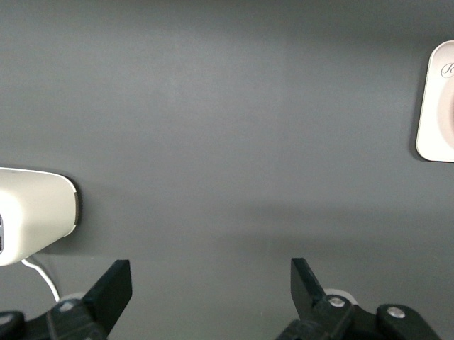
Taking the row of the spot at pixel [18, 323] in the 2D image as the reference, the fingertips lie above it.
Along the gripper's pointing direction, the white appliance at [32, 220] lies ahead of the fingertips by 28 cm.
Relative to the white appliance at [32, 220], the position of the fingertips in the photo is lower.
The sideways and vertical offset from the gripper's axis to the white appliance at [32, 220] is 31 cm left and 4 cm down.
